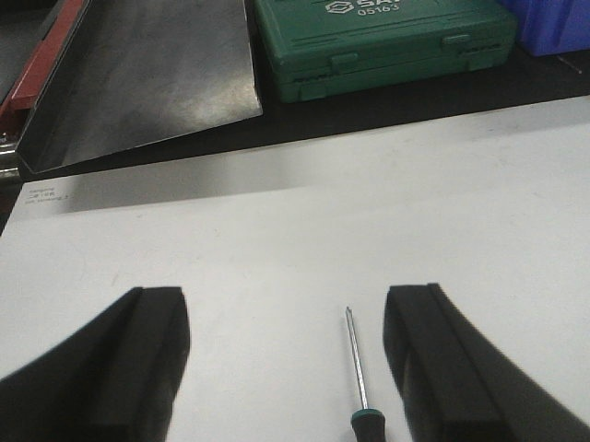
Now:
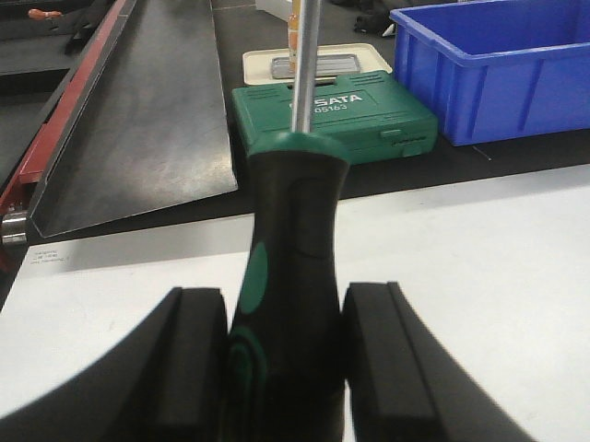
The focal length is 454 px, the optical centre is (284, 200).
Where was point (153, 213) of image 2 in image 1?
[160, 144]
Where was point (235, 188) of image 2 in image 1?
[259, 113]
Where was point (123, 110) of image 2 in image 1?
[127, 21]
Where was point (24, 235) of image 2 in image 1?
[16, 170]
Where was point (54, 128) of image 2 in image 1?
[51, 45]
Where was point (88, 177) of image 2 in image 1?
[87, 101]
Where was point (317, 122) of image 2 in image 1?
[361, 28]
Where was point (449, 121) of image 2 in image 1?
[530, 23]
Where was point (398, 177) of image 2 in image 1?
[462, 97]
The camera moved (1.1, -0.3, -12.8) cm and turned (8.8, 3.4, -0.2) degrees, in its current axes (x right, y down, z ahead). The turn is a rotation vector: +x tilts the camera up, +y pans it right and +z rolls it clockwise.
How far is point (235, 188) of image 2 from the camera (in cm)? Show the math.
In image 1: (259, 113)
Lens distortion: small
Corrected for the turn = (259, 113) rotated by (-8.8, -3.4, 0.2) degrees = (233, 183)
Disparity in y = 183 - 188 = -5 px, too small to triangulate
Estimated depth ~ 68.2 cm
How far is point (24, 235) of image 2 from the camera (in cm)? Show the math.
In image 1: (16, 170)
Lens distortion: small
Corrected for the turn = (16, 170) rotated by (-8.8, -3.4, 0.2) degrees = (-22, 239)
Disparity in x = -22 - 24 = -46 px
Pixels from centre = -22 - 284 = -306 px
Depth = (focal length * move right - pixels from centre * move ahead) / disparity = (454 * 1.1 - (-306) * (-12.8)) / (-46) = (499.4 - 3916.8) / (-46) = -3417.4 / (-46) = 74.3 cm
